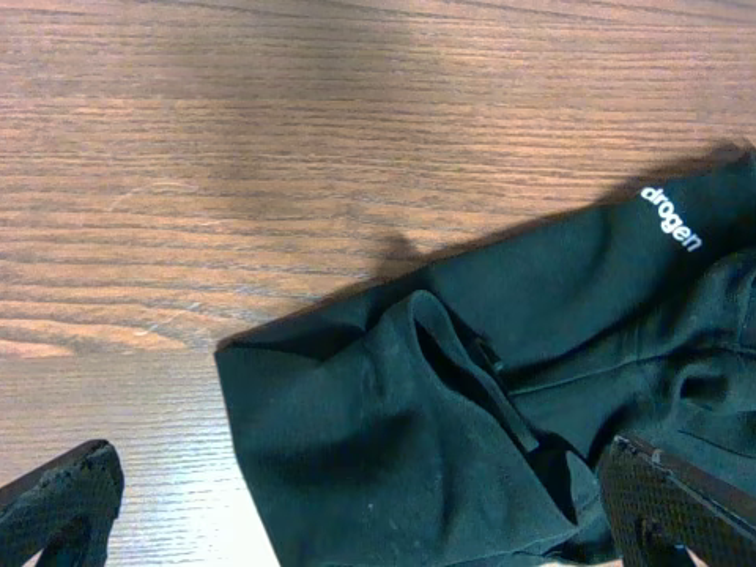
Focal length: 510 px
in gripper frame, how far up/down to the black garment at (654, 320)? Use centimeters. down by 6.9
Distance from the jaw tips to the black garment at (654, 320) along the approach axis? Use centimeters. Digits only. 17.2
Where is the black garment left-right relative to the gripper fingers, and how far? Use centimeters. right by 16.0
